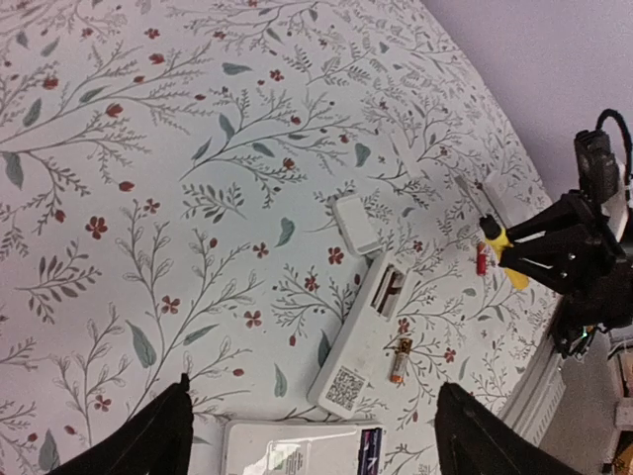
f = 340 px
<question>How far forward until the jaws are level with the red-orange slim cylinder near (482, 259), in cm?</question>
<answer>Approximately 27.1 centimeters.</answer>
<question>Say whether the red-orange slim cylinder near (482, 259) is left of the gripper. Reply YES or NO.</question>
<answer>NO</answer>
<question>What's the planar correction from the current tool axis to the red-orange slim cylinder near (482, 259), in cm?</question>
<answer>Right by 20.8 centimeters, down by 10.8 centimeters.</answer>
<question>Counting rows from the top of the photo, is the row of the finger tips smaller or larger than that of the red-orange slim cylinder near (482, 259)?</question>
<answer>Larger.</answer>
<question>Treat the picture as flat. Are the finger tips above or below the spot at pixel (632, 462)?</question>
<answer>Above.</answer>
